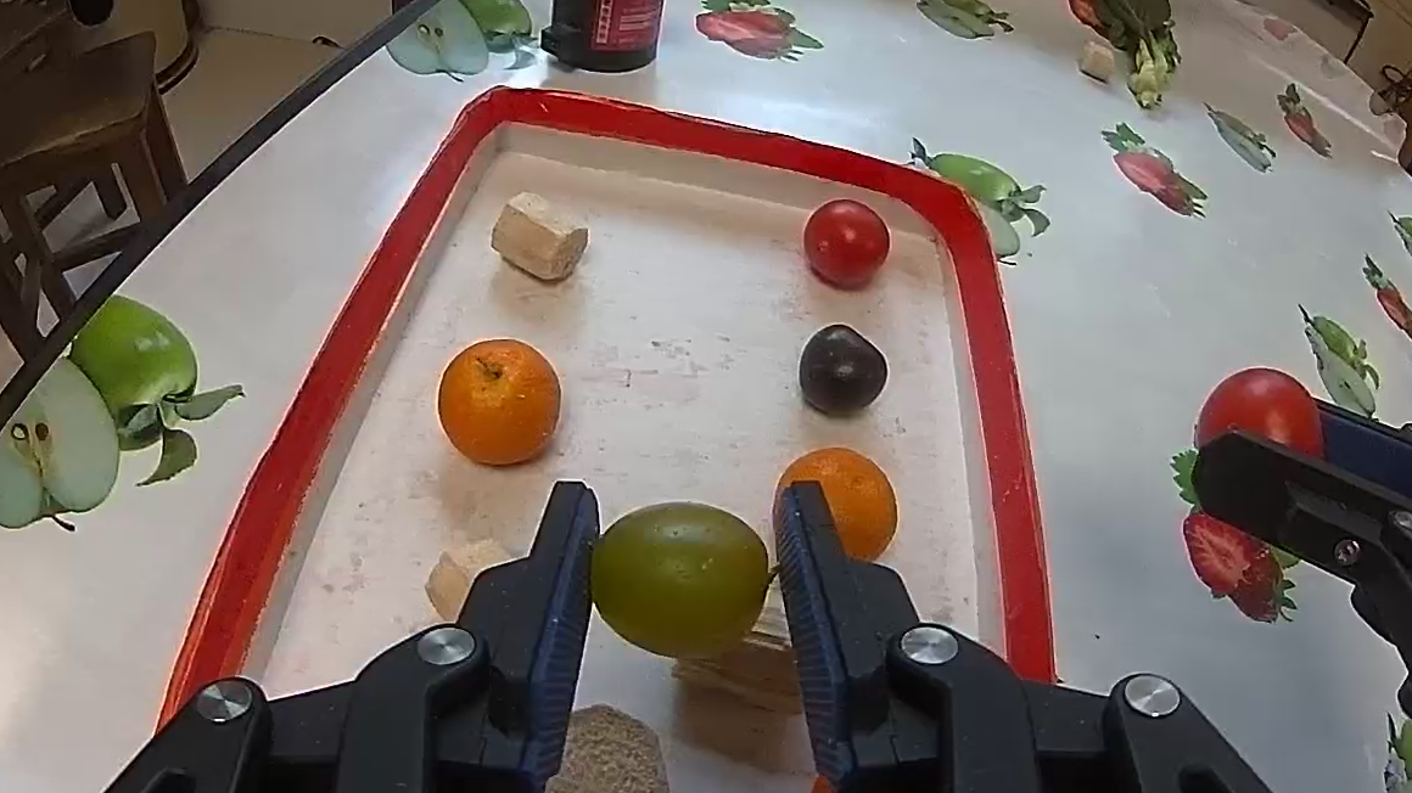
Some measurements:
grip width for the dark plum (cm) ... 2.8
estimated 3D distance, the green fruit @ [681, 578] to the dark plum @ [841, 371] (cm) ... 13.2
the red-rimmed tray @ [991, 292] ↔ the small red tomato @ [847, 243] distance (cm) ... 5.6
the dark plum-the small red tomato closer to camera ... dark plum
